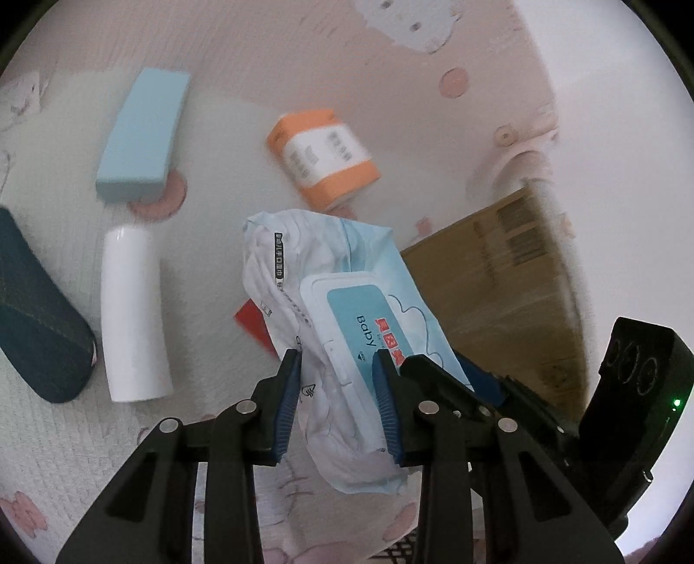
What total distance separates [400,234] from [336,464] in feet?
1.052

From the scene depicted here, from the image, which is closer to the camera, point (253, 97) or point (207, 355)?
point (207, 355)

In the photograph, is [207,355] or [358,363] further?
[207,355]

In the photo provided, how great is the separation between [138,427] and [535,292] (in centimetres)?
34.0

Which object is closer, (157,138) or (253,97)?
(157,138)

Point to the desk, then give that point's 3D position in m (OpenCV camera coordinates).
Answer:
(217,108), at (-0.143, -0.205, 0.228)

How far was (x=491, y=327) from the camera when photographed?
234 mm

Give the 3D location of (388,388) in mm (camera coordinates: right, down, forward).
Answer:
(17, 38, 96)

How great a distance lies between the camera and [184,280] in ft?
0.584

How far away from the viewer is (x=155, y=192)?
170 mm

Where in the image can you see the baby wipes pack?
(347, 303)

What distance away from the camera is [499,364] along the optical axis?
0.728ft

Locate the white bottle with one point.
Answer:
(132, 312)

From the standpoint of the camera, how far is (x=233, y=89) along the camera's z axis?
0.235m

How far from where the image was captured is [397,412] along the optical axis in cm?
8.1

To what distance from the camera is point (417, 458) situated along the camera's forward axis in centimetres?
6.7

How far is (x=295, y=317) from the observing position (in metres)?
0.130

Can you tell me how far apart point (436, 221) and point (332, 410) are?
0.428 meters

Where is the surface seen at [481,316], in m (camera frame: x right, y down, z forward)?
(0.140, 0.028, 0.242)

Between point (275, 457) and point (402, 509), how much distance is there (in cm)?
30.2
